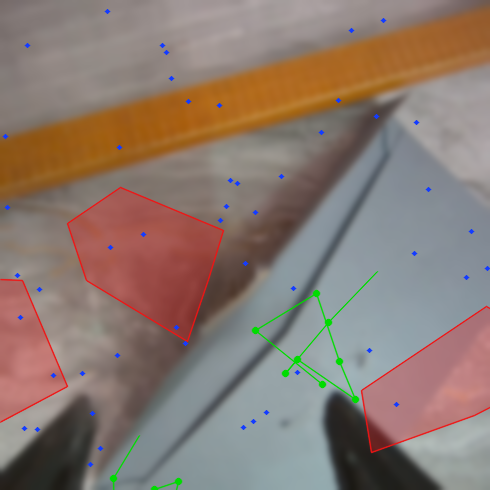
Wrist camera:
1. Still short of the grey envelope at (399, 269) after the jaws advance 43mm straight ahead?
Yes.
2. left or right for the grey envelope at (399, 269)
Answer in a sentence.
The side of the gripper that the grey envelope at (399, 269) is on is the right.
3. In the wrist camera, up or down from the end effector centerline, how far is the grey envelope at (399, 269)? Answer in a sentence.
In the wrist camera image, the vertical offset of the grey envelope at (399, 269) from the gripper's pointing line is 15mm up.
